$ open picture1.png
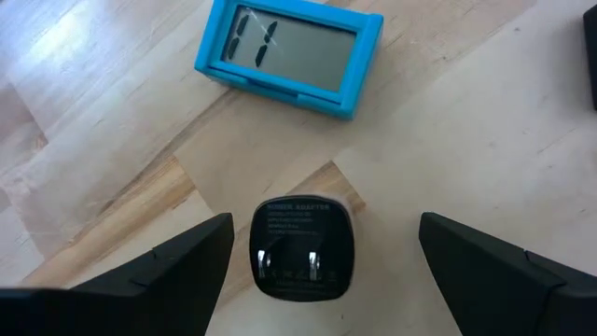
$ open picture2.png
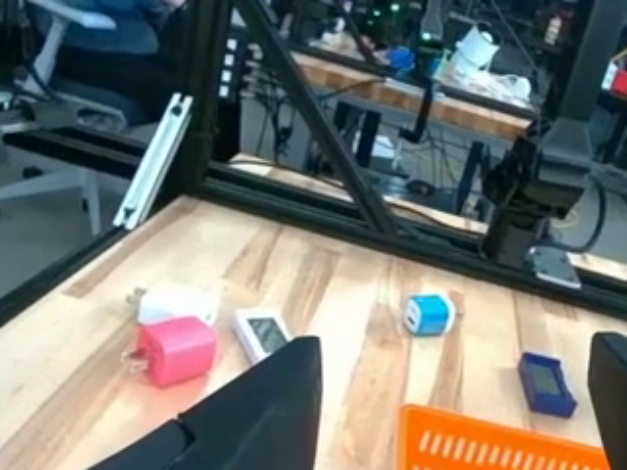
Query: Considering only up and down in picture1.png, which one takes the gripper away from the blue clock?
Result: down
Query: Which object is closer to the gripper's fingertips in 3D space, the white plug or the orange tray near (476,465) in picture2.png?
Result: orange tray
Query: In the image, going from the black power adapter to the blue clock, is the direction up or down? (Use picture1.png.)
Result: up
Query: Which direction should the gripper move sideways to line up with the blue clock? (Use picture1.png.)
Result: left
